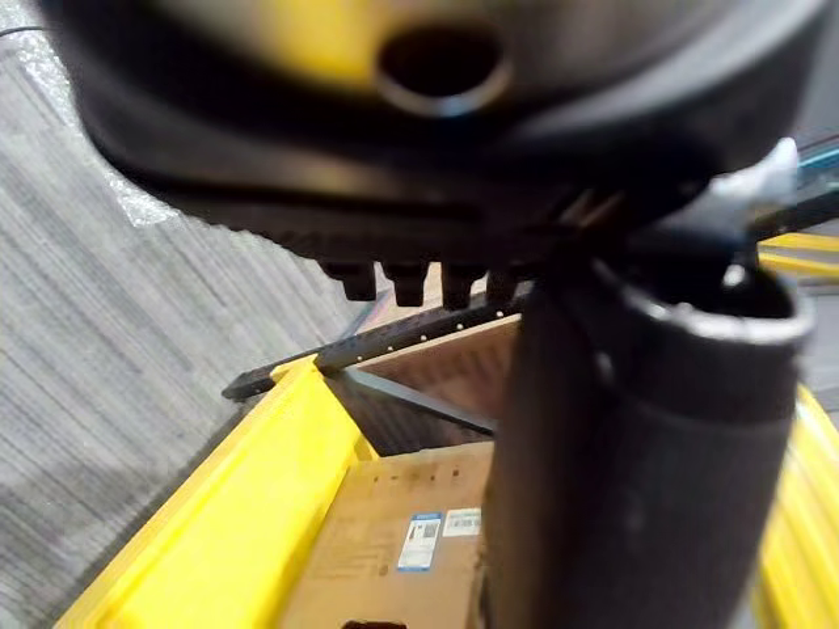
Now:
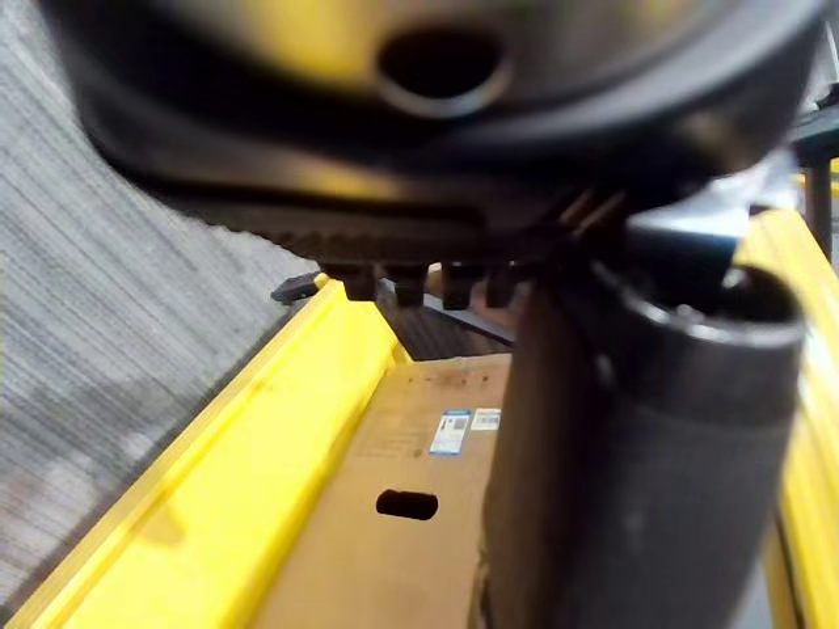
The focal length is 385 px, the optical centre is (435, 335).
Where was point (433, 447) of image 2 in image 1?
[401, 562]
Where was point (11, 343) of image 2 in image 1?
out of view
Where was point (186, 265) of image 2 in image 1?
[129, 368]
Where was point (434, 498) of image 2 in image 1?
[403, 626]
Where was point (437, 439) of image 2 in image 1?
[405, 551]
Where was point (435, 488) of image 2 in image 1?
[404, 614]
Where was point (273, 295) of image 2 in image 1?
[224, 393]
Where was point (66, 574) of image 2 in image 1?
out of view
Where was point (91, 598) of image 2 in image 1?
out of view
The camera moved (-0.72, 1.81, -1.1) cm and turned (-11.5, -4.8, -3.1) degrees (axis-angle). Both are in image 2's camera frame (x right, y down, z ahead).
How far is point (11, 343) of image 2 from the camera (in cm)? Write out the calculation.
In image 1: out of view, so can't triangulate
Estimated depth ≈ 44.5 cm
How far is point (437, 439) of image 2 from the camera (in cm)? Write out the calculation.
In image 1: (405, 551)
Lens distortion: small
Without the rotation = (405, 551) rotated by (11.5, 4.8, 3.1) degrees = (430, 457)
Disparity in y = 457 - 439 = 18 px
Pixels from centre = 457 - 335 = 122 px
Depth = (focal length * move down - pixels from centre * move ahead) / disparity = (385 * 1.81 - 122 * (-1.1)) / 18 = (696.85 - (-134.2)) / 18 = 831.05 / 18 = 46.2 cm
